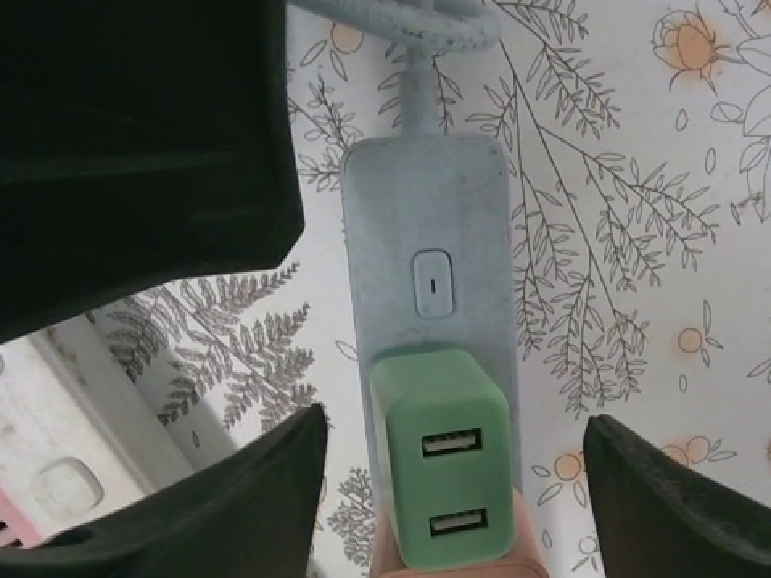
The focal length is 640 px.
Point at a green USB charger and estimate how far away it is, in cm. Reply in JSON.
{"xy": [440, 443], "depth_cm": 13.0}
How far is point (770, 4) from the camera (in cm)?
18.7
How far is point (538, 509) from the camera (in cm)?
21.8
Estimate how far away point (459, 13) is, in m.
0.178
